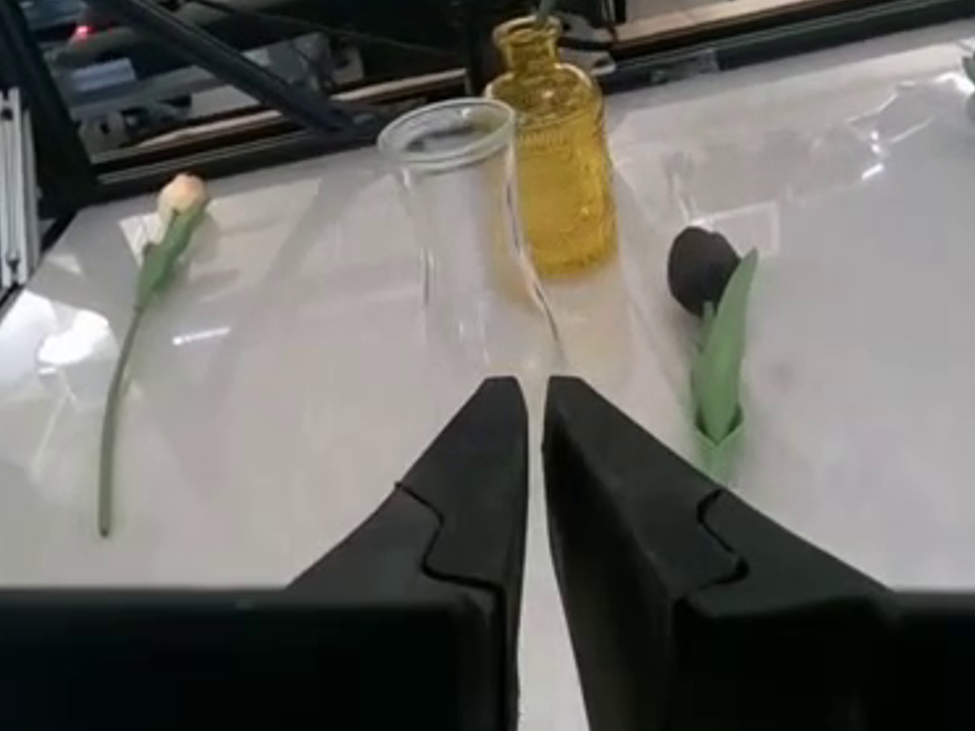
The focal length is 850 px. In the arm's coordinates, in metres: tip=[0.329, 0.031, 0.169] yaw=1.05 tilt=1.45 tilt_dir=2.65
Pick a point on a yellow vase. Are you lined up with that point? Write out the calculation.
Yellow vase: at (555, 148)
Where the gripper would land, going straight down: below the image
Error right in the image ≈ 0.022 m
Error up in the image ≈ 0.319 m
Image right, in the arm's axes = (cos(yaw), sin(yaw)) = (cos(1.05), sin(1.05)) = (0.498, 0.867)
Image up, in the arm's axes = (-sin(yaw), cos(yaw)) = (-0.867, 0.498)
Move = error right * image right + error up * image up = 0.022 * (0.498, 0.867) + 0.319 * (-0.867, 0.498) = (-0.266, 0.178) m
Target = tip + move = (0.329, 0.031) + (-0.266, 0.178) = (0.063, 0.209) m
Distance to move = sqrt((-0.266)^2 + 0.178^2) = 0.320 m
Lined up (within 0.02 m)? 0.320 >= 0.02, so no
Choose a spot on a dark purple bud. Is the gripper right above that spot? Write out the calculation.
Dark purple bud: at (700, 269)
Where the gripper would land, going straight down: below the image
Error right in the image ≈ 0.074 m
Error up in the image ≈ 0.256 m
Image right, in the arm's axes = (cos(yaw), sin(yaw)) = (cos(1.05), sin(1.05)) = (0.498, 0.867)
Image up, in the arm's axes = (-sin(yaw), cos(yaw)) = (-0.867, 0.498)
Move = error right * image right + error up * image up = 0.074 * (0.498, 0.867) + 0.256 * (-0.867, 0.498) = (-0.185, 0.192) m
Target = tip + move = (0.329, 0.031) + (-0.185, 0.192) = (0.144, 0.223) m
Distance to move = sqrt((-0.185)^2 + 0.192^2) = 0.267 m
Lined up (within 0.02 m)? 0.267 >= 0.02, so no
